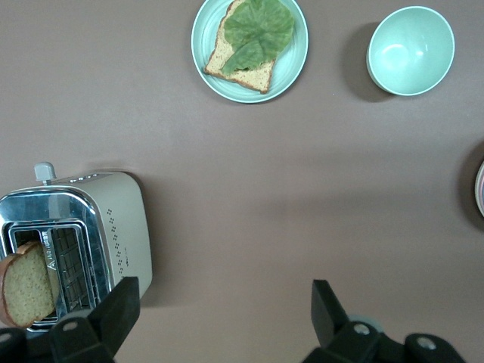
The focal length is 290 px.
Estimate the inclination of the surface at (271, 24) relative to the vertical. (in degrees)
87 deg.

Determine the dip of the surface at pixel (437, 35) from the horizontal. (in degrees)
61 deg.

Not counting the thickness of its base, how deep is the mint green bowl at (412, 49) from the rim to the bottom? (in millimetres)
43mm.

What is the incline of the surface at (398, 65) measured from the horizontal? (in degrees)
4 deg.

